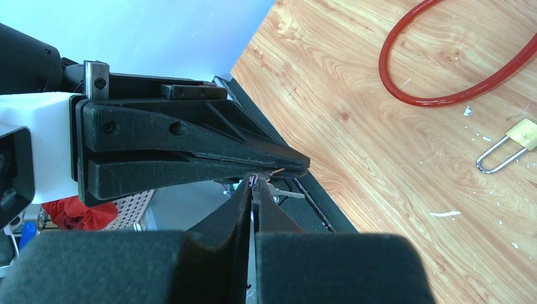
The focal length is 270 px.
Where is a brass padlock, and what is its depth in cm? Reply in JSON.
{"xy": [522, 132], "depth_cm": 30.6}
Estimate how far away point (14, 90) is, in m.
0.161
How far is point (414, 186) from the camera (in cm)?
38.2
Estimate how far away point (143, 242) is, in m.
0.034
